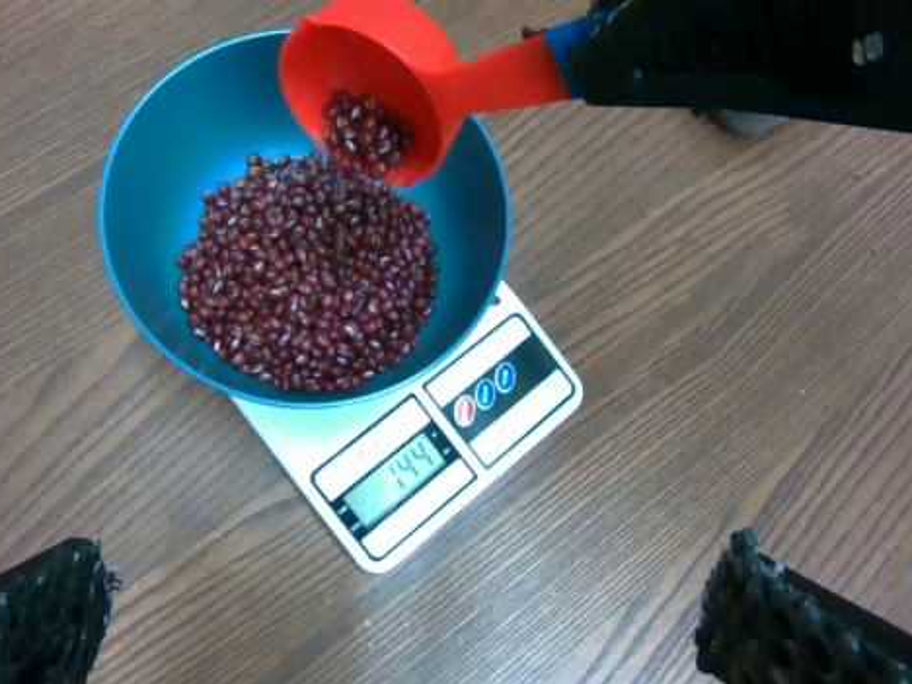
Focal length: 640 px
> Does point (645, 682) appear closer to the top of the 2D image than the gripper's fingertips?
No
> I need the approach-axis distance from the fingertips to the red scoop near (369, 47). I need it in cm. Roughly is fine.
14 centimeters
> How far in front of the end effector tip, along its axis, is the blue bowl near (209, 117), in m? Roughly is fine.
0.24 meters
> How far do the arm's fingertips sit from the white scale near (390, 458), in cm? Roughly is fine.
23 centimeters
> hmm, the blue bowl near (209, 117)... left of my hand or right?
Left
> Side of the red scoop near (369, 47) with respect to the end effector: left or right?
Left
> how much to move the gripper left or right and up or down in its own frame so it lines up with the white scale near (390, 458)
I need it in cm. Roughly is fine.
Left by 1 centimeter, down by 12 centimeters
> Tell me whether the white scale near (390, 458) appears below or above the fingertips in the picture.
Above
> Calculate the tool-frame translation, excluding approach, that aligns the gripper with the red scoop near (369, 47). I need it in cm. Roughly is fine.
Left by 1 centimeter, then up by 7 centimeters
